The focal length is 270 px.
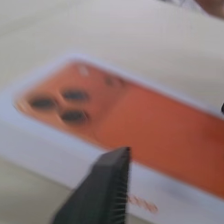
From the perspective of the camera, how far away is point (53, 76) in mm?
179

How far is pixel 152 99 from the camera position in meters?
0.178

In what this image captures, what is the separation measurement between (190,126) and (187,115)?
10mm

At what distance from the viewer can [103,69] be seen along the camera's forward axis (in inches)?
7.75

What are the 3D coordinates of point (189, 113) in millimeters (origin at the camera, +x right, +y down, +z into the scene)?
(51, 1, 173)

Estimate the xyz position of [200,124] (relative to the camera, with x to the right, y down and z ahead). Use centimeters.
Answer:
(5.6, 0.8, 16.6)

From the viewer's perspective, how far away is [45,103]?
15.5 centimetres

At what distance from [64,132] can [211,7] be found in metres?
0.812

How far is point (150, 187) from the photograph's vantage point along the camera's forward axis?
12.3 cm

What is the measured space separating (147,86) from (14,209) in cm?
11.2

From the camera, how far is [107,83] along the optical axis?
18.3cm

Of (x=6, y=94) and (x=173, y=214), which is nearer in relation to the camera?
(x=173, y=214)

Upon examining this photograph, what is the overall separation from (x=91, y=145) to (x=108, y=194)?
66 millimetres

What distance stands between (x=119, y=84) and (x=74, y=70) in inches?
1.23

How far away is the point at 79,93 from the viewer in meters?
0.168

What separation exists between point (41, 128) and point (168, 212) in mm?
75

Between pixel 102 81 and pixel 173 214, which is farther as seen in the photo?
pixel 102 81

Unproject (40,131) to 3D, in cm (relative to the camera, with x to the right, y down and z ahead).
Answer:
(-3.5, 1.0, 14.0)

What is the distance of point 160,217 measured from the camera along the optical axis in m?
0.127

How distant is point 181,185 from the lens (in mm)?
120
